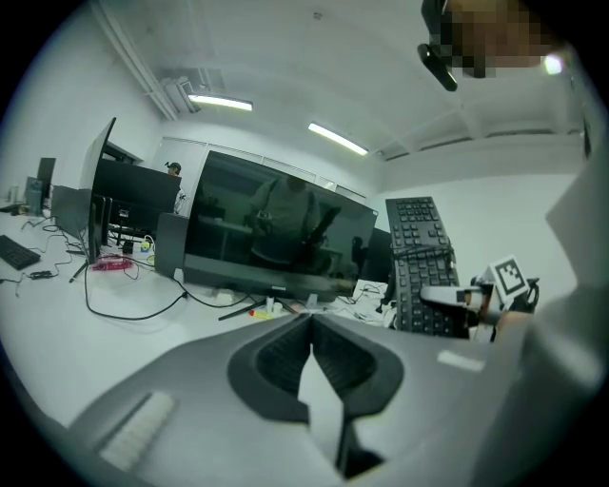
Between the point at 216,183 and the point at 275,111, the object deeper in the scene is the point at 275,111.
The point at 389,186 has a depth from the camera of 3171 millimetres.
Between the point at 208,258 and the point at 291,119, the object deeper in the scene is the point at 291,119.
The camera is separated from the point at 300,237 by 446 millimetres.
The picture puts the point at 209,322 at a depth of 321 millimetres.
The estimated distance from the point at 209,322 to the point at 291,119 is 3757 millimetres.
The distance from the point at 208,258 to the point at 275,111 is 3626 millimetres.
